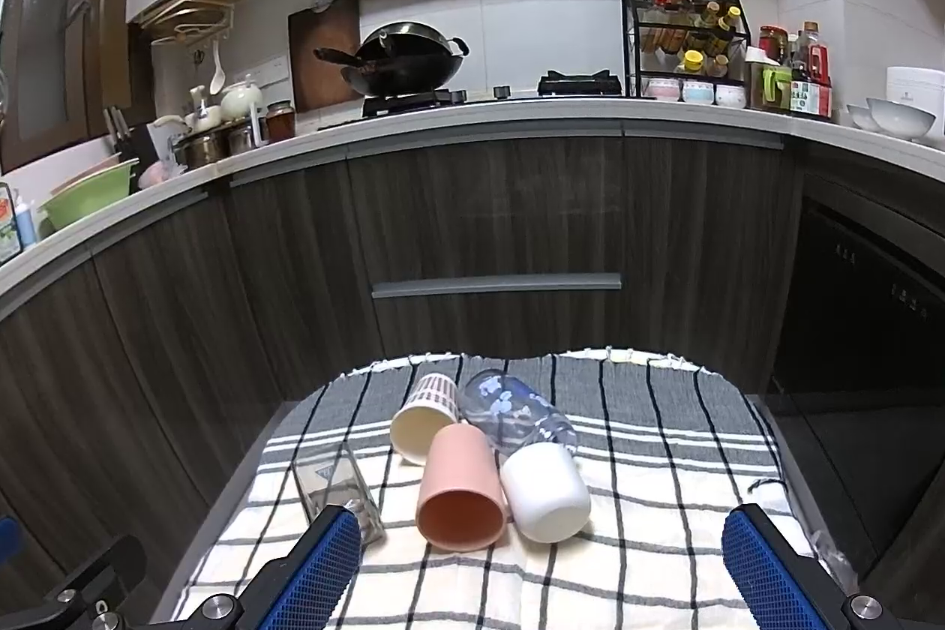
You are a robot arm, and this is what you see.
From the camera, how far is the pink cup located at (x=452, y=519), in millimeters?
386 mm
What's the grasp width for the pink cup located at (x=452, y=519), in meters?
0.065 m
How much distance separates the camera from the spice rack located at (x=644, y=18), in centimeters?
96.5 cm
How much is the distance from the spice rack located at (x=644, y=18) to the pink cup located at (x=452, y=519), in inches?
51.5 in
